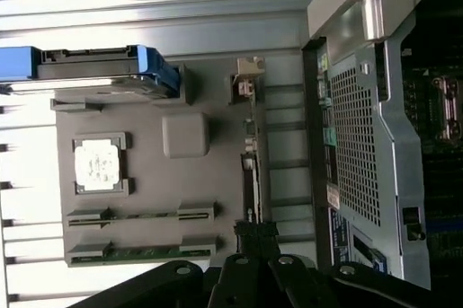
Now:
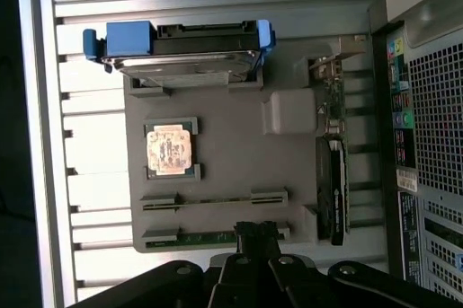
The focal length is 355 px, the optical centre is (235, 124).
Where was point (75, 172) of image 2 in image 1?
[10, 186]
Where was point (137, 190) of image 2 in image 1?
[67, 205]
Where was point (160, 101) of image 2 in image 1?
[90, 116]
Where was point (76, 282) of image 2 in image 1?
[9, 296]
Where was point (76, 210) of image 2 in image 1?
[10, 224]
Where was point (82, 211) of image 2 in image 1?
[15, 225]
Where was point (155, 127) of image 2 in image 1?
[84, 143]
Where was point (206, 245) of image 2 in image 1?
[132, 261]
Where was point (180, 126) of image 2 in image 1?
[108, 141]
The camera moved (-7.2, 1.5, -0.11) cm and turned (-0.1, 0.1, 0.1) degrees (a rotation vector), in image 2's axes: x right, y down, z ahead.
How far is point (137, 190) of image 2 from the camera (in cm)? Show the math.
Same point in image 1: (67, 205)
Lens distortion: small
Corrected for the turn = (67, 205) rotated by (0.1, -0.1, -0.1) degrees = (66, 205)
Disparity in x = 66 - 137 = -71 px
Pixels from centre = 66 - 235 = -169 px
Depth = (focal length * move right - pixels from centre * move ahead) / disparity = (355 * (-7.2) - (-169) * (-0.11)) / (-71) = (-2556 - 18.59) / (-71) = -2574.59 / (-71) = 36.3 cm
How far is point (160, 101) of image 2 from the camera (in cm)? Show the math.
Same point in image 1: (90, 116)
Lens distortion: small
Corrected for the turn = (90, 116) rotated by (0.1, -0.1, -0.1) degrees = (89, 116)
Disparity in x = 89 - 160 = -71 px
Pixels from centre = 89 - 235 = -146 px
Depth = (focal length * move right - pixels from centre * move ahead) / disparity = (355 * (-7.2) - (-146) * (-0.11)) / (-71) = (-2556 - 16.06) / (-71) = -2572.06 / (-71) = 36.2 cm
